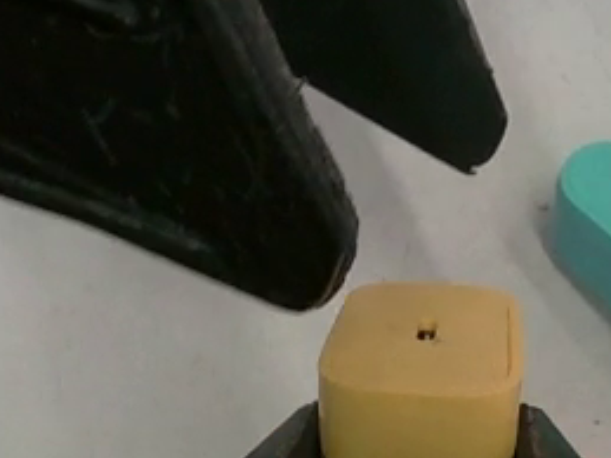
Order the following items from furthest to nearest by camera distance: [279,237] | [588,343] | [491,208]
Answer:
[491,208], [588,343], [279,237]

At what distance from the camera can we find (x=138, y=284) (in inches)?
11.68

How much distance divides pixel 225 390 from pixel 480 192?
0.323 ft

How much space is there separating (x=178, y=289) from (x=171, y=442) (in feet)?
0.16

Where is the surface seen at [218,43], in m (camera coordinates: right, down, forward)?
(-0.009, -0.019, 0.102)

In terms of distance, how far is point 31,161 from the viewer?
113 millimetres

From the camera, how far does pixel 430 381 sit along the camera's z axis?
11.6 centimetres

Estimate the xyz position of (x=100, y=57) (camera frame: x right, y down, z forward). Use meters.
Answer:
(-0.022, -0.018, 0.107)

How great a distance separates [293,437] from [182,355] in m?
0.16

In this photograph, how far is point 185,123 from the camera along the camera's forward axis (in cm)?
10.6

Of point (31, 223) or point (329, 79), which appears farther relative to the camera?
point (31, 223)

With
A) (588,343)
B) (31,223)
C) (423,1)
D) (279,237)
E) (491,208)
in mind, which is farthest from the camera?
(31,223)

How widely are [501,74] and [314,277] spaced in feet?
0.71

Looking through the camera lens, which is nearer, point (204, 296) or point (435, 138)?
point (435, 138)

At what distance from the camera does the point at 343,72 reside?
0.19 m

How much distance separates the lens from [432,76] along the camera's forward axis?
0.610 feet

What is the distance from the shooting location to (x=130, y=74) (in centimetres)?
10.6

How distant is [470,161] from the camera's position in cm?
18.7

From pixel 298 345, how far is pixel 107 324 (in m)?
0.06

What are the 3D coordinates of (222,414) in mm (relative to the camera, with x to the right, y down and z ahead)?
(-24, 54, 272)

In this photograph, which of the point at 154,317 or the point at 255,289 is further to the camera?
the point at 154,317

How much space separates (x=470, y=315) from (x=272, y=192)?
4.3 cm

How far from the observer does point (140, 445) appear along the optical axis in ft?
0.89
